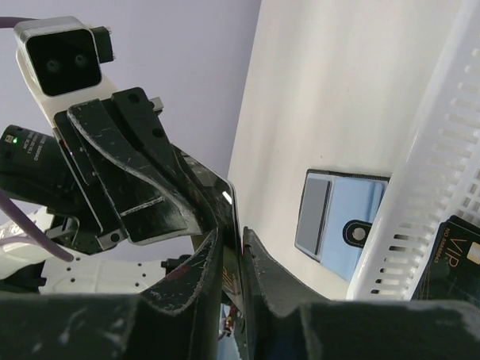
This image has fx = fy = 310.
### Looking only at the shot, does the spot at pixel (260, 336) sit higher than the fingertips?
No.

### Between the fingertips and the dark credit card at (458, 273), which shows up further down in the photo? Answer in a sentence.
In the photo, the dark credit card at (458, 273) appears further down.

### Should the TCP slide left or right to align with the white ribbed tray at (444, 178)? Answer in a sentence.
To line up with the white ribbed tray at (444, 178), the gripper must shift right.

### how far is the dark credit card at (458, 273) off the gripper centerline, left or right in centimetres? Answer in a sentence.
The horizontal offset in the image from the tool tip to the dark credit card at (458, 273) is 13.8 cm to the right.

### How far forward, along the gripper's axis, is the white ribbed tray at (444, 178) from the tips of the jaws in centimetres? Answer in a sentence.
The gripper's remaining advance to be level with the white ribbed tray at (444, 178) is 6.4 cm.

